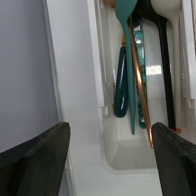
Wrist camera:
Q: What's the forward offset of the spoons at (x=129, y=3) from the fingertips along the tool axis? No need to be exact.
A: 13 cm more.
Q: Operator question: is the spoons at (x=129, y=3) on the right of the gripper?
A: Yes
